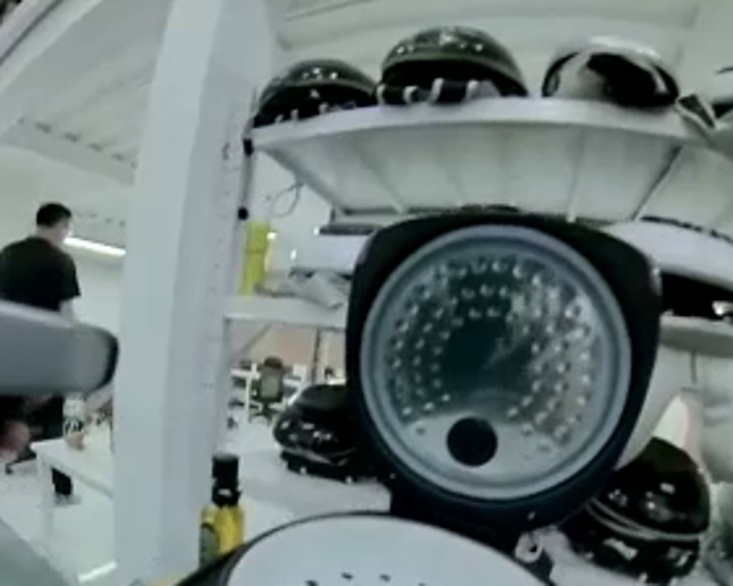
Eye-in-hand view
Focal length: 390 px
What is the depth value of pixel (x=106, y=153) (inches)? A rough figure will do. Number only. 117
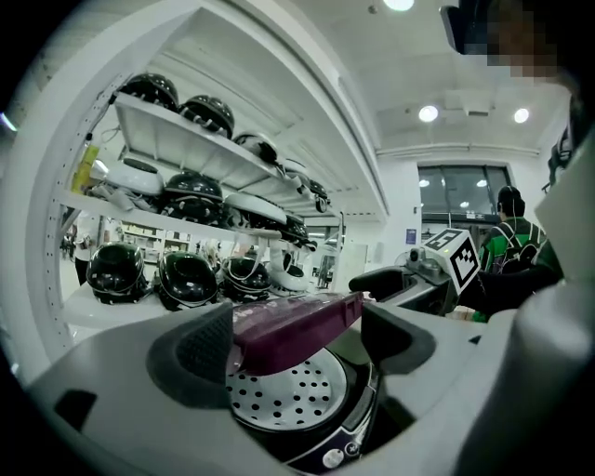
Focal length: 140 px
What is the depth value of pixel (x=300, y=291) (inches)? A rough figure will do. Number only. 42
